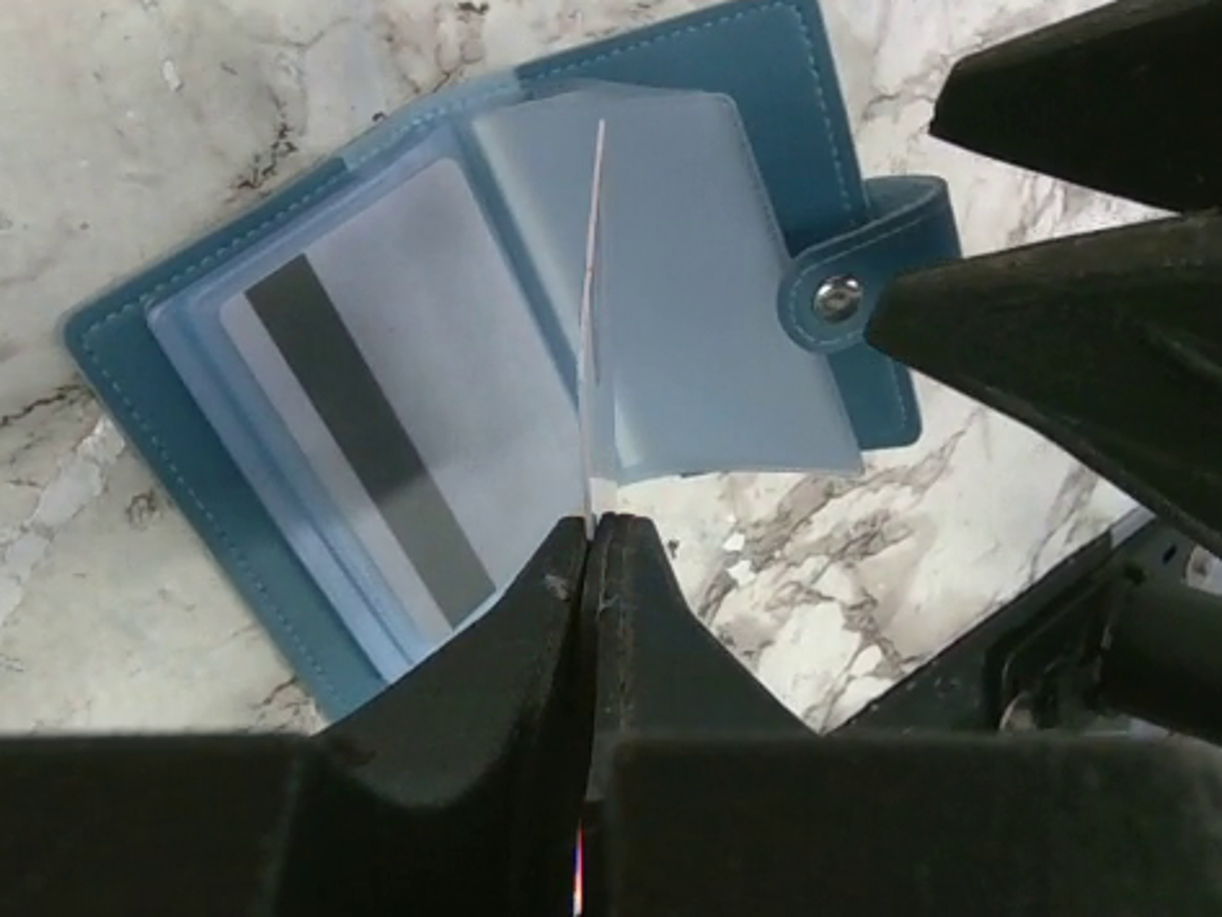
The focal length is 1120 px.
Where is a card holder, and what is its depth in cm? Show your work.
Pixel: (331, 357)
Edges: (178, 503), (859, 178)
Size in pixels = √((859 - 178)² + (503 - 178)²) = 755 px
Physical size ≈ 13.7 cm
Depth = focal length × physical size / size in pixels = 1120 × 13.7 / 755 = 20.3 cm
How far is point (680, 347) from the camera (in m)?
0.221
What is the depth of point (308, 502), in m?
0.210
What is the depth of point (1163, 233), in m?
0.138
